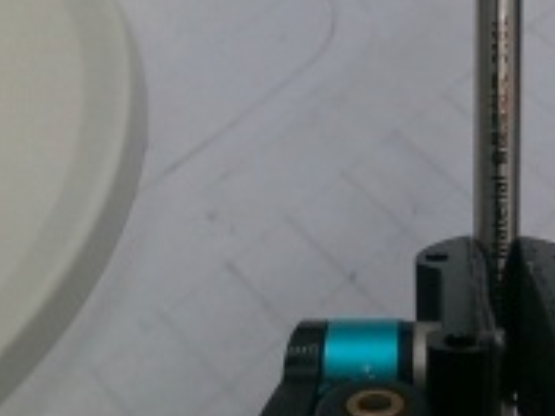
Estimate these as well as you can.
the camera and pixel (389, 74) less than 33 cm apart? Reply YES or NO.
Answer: YES
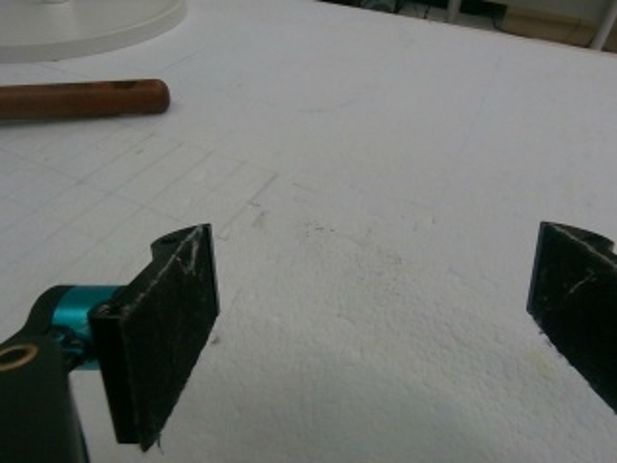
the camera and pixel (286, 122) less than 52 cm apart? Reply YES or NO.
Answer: YES
